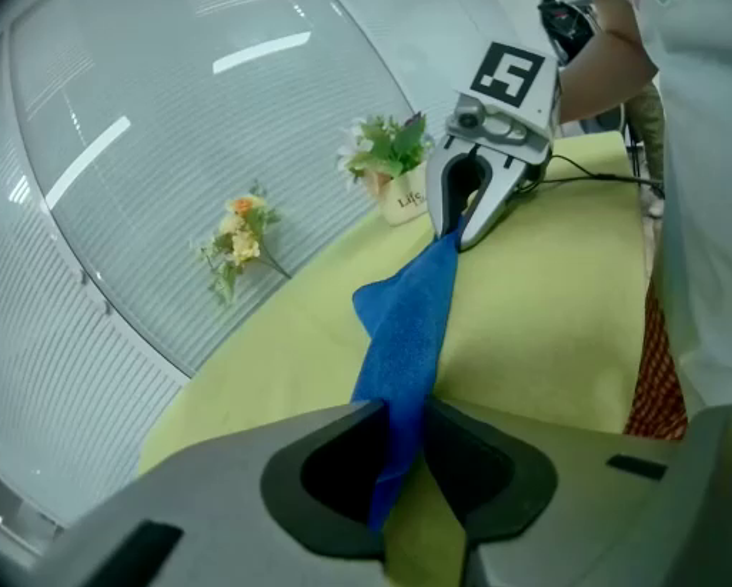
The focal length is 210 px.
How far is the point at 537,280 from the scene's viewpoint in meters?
0.125

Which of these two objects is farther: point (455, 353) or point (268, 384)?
point (268, 384)

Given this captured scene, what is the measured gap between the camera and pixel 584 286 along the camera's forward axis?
98 mm

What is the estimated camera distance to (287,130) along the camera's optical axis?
1.549 feet

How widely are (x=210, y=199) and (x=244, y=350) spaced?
0.359 metres

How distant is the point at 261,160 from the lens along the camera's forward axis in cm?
46.5

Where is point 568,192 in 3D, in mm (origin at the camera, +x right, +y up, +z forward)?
(226, 117, 166)

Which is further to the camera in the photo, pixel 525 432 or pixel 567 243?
pixel 567 243

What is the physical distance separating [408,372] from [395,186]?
0.987ft

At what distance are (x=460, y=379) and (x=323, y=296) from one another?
0.815ft

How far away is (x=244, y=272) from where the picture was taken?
490mm

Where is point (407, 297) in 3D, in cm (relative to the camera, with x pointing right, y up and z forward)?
(2.9, -0.3, 14.9)

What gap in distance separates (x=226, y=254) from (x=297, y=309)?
22.9 centimetres

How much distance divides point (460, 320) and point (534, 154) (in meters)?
0.161

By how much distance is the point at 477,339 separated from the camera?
126 millimetres

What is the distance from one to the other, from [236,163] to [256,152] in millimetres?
56

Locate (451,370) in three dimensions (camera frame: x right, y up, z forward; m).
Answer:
(0.052, -0.048, 0.122)

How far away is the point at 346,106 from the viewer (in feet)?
1.706

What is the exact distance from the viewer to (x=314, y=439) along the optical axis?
0.067 meters

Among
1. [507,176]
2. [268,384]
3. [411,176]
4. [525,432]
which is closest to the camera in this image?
[525,432]

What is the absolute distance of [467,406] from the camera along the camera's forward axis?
91 millimetres

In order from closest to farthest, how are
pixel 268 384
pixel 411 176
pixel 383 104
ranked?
pixel 268 384, pixel 411 176, pixel 383 104

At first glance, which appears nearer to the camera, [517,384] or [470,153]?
[517,384]
